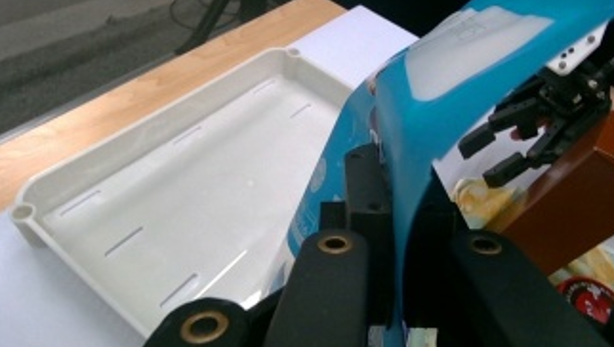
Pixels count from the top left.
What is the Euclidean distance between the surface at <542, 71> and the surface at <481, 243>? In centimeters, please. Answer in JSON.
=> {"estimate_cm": 39.1}
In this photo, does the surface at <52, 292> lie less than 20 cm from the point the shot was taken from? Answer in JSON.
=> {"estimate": false}
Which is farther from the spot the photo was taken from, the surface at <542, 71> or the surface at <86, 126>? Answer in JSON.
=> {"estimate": "surface at <86, 126>"}
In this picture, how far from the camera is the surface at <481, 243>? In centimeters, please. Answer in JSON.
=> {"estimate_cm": 7.3}
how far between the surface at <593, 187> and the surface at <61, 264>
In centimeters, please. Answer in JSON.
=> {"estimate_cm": 37.7}
